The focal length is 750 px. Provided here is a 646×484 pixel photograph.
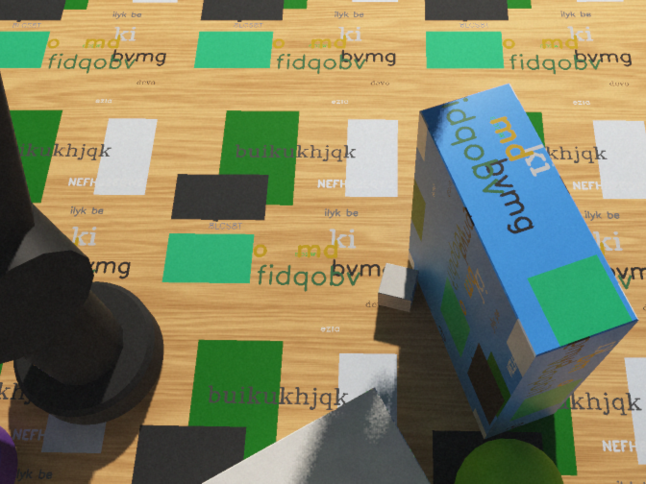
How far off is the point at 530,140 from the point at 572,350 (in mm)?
121

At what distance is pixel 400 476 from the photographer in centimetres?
50.9

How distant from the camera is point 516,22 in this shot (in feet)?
2.371

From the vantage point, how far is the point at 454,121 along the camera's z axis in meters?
0.431

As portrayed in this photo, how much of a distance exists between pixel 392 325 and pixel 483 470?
148 millimetres

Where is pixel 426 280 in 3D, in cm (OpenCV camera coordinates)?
(8.0, 3.0, 57.8)

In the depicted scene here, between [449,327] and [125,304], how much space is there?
0.247 meters

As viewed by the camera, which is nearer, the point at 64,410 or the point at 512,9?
the point at 64,410

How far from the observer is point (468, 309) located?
0.472 metres

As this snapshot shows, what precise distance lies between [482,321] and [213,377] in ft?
0.777

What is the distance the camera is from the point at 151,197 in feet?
2.183

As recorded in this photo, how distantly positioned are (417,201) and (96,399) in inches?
10.73

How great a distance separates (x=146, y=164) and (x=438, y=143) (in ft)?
1.114

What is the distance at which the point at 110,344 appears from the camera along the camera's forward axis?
0.546 meters

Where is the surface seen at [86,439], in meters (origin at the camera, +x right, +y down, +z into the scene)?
(-0.178, 0.149, 0.577)

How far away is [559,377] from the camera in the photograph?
438mm

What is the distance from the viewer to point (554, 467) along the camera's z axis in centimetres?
49.2

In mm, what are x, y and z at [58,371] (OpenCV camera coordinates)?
(-182, 89, 527)

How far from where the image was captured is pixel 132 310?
1.909ft
